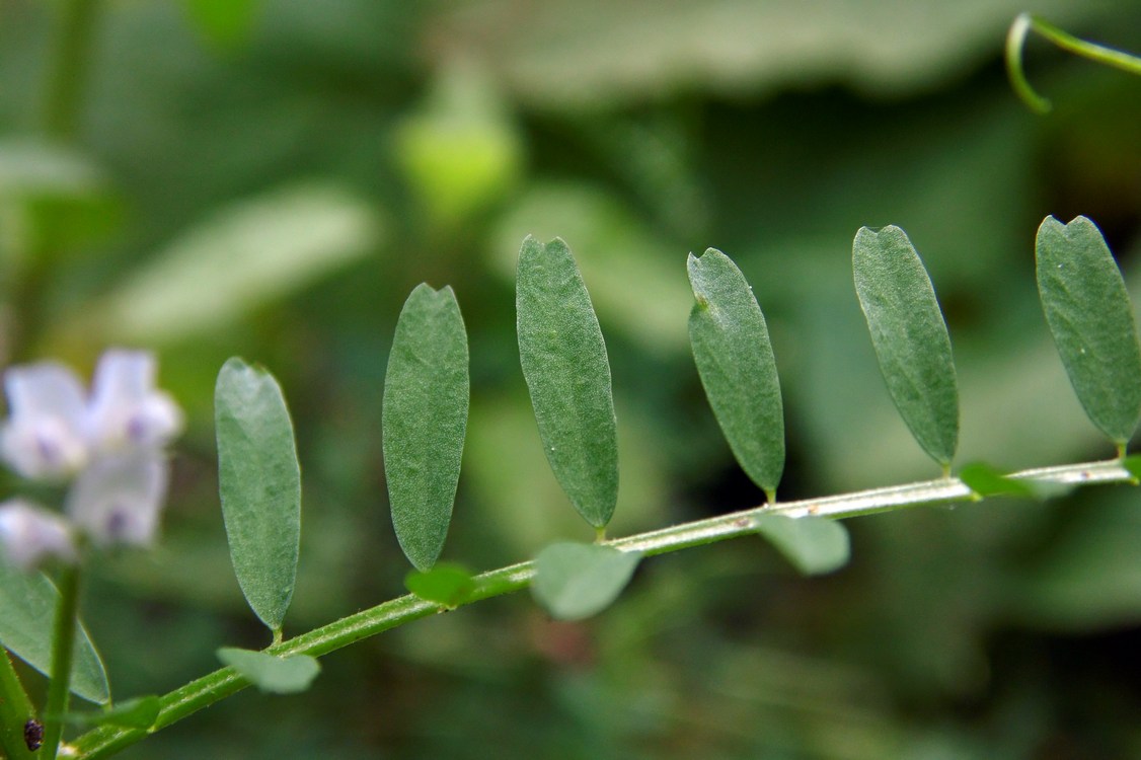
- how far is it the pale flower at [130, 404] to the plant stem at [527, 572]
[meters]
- 0.021 m
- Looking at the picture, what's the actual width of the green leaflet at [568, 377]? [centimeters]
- 0.4 cm
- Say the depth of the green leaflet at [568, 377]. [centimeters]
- 8.6 cm
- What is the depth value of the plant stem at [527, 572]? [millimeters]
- 79 mm
